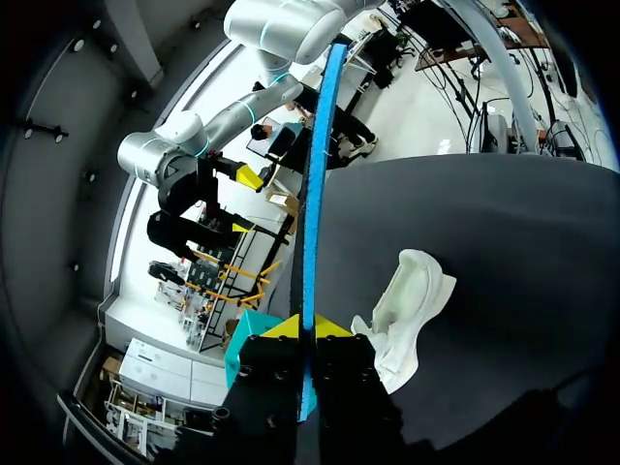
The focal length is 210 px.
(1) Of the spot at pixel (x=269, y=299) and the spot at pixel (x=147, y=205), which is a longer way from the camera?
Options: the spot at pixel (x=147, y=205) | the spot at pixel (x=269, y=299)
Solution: the spot at pixel (x=147, y=205)
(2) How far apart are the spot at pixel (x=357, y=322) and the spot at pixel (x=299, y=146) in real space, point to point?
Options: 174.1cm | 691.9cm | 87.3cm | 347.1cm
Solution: 174.1cm
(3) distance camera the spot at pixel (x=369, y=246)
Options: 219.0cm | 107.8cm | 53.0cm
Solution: 53.0cm
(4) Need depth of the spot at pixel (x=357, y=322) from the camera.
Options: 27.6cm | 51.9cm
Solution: 27.6cm
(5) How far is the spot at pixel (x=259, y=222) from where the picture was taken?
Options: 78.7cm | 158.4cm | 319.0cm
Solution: 319.0cm
